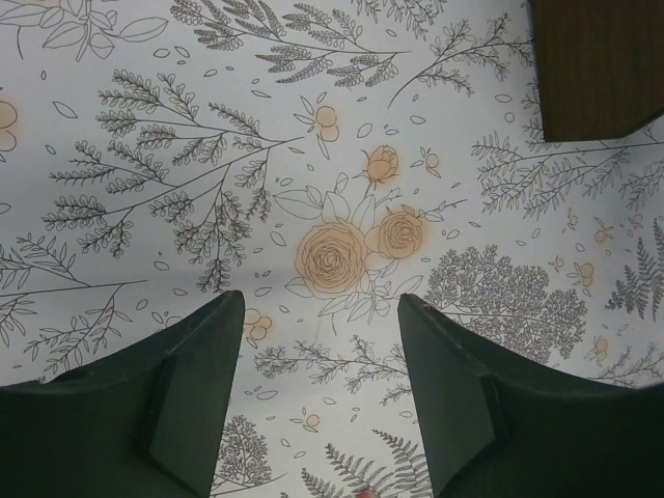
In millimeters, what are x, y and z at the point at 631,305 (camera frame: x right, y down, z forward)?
(219, 38, 286)

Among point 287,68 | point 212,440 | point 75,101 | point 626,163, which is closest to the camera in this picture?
point 212,440

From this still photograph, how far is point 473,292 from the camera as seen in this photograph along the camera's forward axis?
245 mm

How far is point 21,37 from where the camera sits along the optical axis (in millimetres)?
161

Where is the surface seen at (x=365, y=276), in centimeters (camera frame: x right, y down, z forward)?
(2.3, 1.3, 22.2)

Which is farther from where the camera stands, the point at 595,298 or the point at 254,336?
the point at 595,298

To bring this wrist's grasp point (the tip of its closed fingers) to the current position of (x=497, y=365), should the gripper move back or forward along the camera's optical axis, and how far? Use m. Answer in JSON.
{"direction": "back", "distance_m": 0.067}

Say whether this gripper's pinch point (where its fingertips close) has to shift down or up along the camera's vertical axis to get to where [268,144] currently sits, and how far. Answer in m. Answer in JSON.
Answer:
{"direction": "up", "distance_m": 0.070}

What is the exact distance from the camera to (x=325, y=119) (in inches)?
7.94

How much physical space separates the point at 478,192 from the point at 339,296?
101 mm

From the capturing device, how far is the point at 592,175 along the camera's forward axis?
10.09 inches

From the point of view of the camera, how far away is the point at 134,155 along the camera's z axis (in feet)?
0.591

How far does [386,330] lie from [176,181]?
137 millimetres

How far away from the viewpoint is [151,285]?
0.629 feet

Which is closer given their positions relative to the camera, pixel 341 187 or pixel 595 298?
pixel 341 187

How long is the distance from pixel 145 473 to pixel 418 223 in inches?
7.27

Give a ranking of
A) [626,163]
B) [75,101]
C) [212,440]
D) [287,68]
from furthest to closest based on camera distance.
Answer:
[626,163] > [287,68] > [75,101] > [212,440]

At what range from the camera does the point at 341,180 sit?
20.9 cm

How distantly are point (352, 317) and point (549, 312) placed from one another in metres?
0.139

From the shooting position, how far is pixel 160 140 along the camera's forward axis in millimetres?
182

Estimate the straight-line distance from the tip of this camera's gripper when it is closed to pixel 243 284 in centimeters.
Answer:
6.7

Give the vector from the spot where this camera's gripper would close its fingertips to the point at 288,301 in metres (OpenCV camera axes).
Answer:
(-0.017, 0.007, 0.063)

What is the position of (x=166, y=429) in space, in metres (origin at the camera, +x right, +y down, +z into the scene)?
(-0.031, 0.035, 0.079)

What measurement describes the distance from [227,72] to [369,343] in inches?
6.22

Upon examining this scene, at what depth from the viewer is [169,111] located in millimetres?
181
